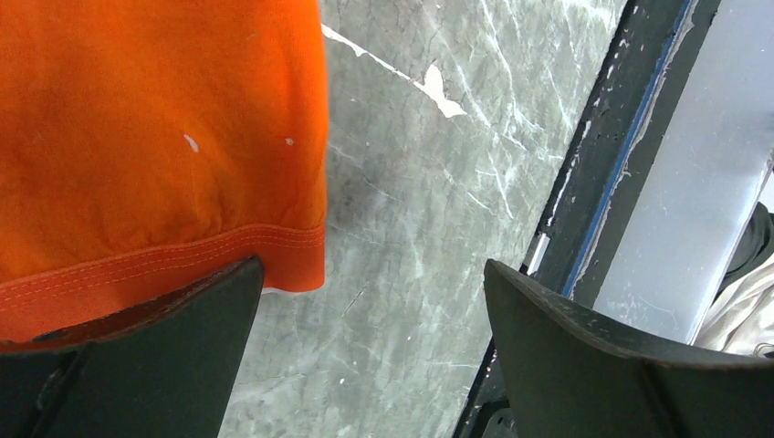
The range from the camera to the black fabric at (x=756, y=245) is 72.8 centimeters.
